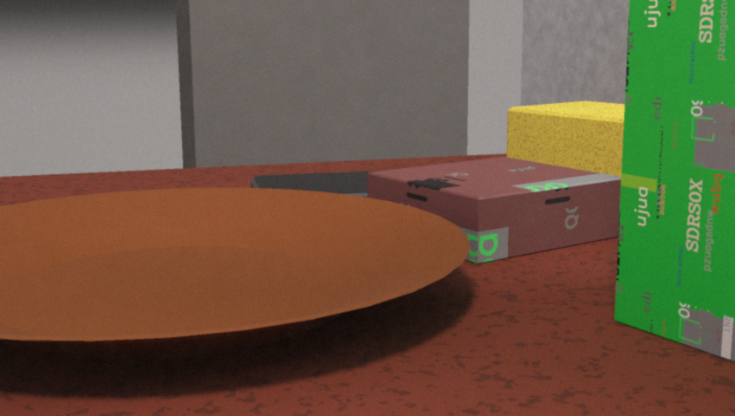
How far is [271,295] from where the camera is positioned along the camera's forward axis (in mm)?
319

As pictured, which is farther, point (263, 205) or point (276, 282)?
point (263, 205)

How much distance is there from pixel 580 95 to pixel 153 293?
4.703 metres

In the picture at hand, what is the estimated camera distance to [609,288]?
33.9cm

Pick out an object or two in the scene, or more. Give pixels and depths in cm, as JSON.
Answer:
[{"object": "box", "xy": [509, 203], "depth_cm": 37.6}]

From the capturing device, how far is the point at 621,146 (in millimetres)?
518

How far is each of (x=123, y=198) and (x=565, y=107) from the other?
0.292 metres

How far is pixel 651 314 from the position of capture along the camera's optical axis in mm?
288

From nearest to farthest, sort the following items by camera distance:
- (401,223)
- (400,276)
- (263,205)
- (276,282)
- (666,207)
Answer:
(666,207)
(400,276)
(276,282)
(401,223)
(263,205)

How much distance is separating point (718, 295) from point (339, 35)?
1.233 meters

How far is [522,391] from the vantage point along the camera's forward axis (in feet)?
0.808

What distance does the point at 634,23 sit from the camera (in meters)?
0.281

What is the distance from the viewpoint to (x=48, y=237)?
0.376 metres

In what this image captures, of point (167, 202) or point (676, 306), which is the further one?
point (167, 202)

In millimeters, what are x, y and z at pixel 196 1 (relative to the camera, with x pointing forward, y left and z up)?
(1392, 252, 304)

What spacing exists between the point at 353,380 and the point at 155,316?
7.7 cm

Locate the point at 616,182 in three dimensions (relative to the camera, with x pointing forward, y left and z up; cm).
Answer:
(40.9, -10.8, 1.1)

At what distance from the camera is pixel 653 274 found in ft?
0.936
